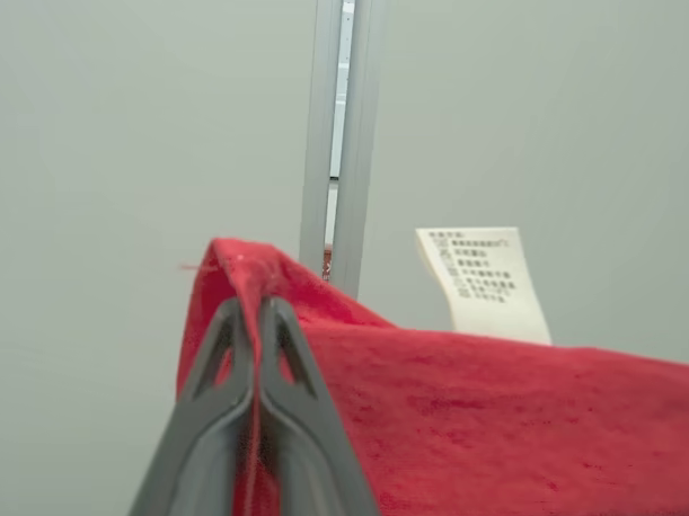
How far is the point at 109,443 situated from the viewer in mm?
639

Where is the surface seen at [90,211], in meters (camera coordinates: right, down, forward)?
(-0.290, -0.057, 0.596)

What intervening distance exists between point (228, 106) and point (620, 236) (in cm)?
54.4

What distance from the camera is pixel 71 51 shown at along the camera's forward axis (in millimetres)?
567

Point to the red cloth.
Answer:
(586, 427)

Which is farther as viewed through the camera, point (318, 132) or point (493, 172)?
point (493, 172)

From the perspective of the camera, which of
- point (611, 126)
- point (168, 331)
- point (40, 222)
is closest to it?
point (40, 222)

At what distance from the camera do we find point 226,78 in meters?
0.623

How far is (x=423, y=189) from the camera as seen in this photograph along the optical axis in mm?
716

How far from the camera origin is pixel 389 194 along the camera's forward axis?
2.309 ft

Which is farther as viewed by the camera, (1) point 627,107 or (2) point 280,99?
(1) point 627,107

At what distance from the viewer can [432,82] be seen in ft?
2.304

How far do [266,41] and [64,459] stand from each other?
0.565 metres

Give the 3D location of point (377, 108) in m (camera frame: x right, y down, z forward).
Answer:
(0.037, -0.180, 0.686)

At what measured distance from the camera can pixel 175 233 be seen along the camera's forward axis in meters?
0.628

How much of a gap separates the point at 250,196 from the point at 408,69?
24.2 centimetres

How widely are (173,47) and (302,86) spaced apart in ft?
0.507

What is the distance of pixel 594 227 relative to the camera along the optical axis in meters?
0.791
